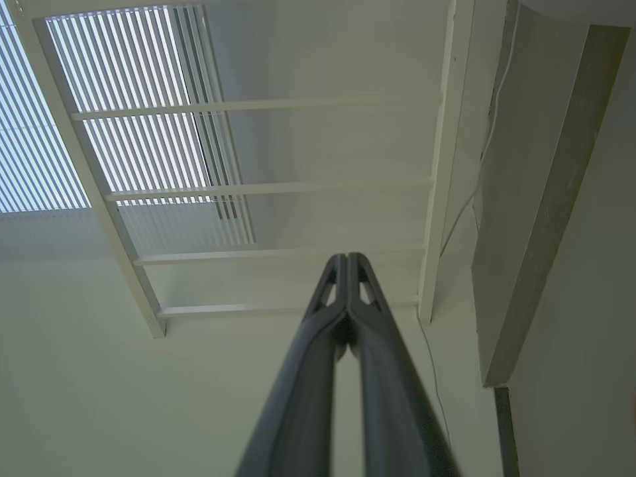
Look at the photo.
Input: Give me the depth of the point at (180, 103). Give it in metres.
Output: 0.769 metres
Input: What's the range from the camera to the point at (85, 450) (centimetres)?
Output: 98.4 centimetres
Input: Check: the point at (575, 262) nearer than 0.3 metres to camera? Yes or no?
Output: no
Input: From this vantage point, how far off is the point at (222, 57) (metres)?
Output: 0.828 metres
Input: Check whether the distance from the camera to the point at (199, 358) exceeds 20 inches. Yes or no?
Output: yes
